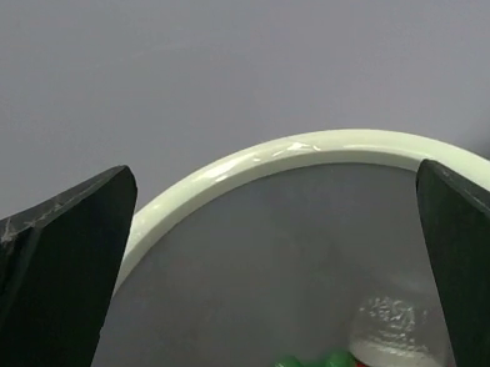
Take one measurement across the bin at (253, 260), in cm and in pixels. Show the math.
Actual size ~ 14.4 cm
Opposite edges: (255, 147), (348, 336)
Size in the image = sqrt((348 - 255)**2 + (336 - 147)**2) = 211 px
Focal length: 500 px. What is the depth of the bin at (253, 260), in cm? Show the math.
Distance = focal length * actual size / size in the image = 500 * 14.4 / 211 = 34.1 cm
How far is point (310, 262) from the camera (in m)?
0.347
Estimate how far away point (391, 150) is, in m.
0.293
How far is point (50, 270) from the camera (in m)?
0.098
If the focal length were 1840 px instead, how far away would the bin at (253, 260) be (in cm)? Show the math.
Distance = focal length * actual size / size in the image = 1840 * 14.4 / 211 = 125.6 cm
